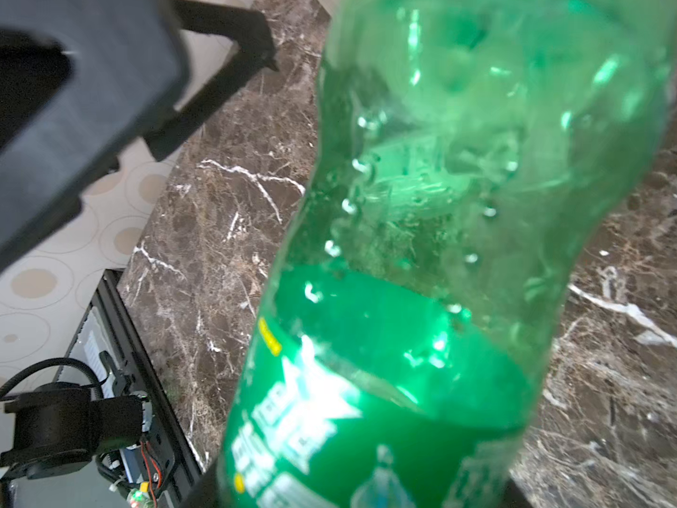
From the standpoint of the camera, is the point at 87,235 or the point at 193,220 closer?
the point at 193,220

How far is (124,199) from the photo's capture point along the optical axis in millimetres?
618

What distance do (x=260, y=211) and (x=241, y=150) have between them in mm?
111

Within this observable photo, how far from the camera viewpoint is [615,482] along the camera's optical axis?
0.19m

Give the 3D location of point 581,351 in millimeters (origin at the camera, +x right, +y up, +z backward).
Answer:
(166, -62, -209)

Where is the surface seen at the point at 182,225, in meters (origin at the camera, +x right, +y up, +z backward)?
(-0.251, 0.044, -0.530)

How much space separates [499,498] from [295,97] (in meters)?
0.45

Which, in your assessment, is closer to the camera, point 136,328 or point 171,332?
point 171,332

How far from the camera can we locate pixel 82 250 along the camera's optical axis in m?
0.61

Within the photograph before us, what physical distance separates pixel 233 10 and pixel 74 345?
0.77 meters

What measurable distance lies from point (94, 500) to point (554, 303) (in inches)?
26.88

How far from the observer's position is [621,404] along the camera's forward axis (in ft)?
0.63

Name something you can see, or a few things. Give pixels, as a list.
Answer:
- green plastic bottle (442, 216)

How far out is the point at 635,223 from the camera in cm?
20.5

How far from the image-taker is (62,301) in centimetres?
63.6

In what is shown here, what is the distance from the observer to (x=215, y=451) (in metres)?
0.39

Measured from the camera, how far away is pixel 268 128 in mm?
450

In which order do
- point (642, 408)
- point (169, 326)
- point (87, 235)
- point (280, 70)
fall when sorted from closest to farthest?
point (642, 408) → point (280, 70) → point (169, 326) → point (87, 235)
